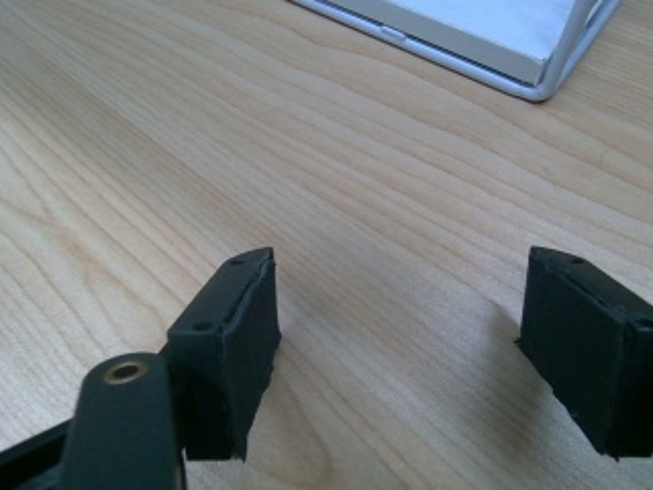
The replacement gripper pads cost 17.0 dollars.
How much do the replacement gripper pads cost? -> The replacement gripper pads cost 17.0 dollars.
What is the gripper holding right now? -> The gripper isn't holding anything.
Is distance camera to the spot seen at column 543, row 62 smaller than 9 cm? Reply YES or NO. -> NO
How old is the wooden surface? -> Can't tell from the photo.
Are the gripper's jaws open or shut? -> The jaws are open, with a wide gap between them.
